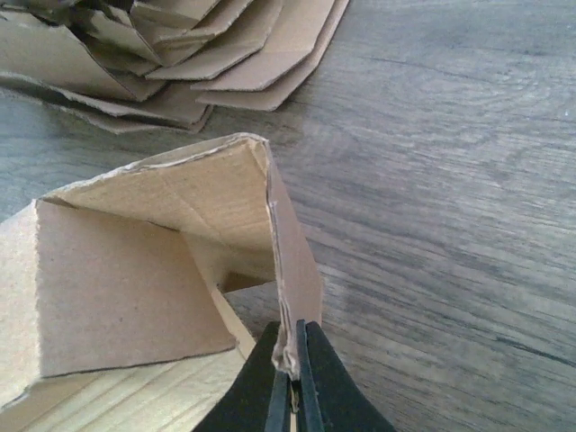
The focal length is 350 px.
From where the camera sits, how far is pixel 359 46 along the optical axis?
22.9 cm

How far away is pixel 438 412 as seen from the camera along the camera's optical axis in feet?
0.442

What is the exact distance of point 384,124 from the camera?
0.649 feet

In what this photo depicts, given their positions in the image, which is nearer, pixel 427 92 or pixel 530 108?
pixel 530 108

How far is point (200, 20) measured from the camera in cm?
23.2

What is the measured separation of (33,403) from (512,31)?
0.268 metres

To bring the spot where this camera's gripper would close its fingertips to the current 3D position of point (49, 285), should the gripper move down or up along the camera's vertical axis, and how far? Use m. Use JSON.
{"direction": "up", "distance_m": 0.019}

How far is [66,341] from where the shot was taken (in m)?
0.074

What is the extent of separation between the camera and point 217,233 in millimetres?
129

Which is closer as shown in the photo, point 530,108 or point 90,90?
point 530,108

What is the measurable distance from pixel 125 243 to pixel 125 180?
2.0cm

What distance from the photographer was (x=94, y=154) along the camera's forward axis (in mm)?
253

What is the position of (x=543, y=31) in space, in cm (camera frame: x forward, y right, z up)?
(19.6, 14.4, 10.3)

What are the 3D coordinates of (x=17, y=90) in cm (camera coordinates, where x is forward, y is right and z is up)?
(21.0, -16.2, 7.6)

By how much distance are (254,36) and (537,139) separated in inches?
7.38

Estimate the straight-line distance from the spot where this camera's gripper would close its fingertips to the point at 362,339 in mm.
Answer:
69

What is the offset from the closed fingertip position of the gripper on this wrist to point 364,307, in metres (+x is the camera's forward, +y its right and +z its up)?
(0.064, 0.034, -0.007)

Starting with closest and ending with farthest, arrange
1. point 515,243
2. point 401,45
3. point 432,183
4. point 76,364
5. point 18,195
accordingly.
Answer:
point 76,364 → point 515,243 → point 432,183 → point 401,45 → point 18,195

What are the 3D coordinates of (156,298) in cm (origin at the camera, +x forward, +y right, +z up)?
(10.5, -3.9, -2.5)

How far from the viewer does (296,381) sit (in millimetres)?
69

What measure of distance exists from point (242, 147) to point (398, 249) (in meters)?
0.102

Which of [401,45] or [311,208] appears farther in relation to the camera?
[401,45]

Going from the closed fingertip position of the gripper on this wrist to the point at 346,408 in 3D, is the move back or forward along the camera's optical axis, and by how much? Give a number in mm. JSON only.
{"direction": "back", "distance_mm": 40}

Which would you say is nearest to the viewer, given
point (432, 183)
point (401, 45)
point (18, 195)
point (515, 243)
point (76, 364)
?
point (76, 364)

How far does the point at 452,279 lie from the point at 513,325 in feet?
0.092

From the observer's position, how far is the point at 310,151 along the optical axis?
0.667ft

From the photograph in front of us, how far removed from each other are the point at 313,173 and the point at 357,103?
0.175 ft
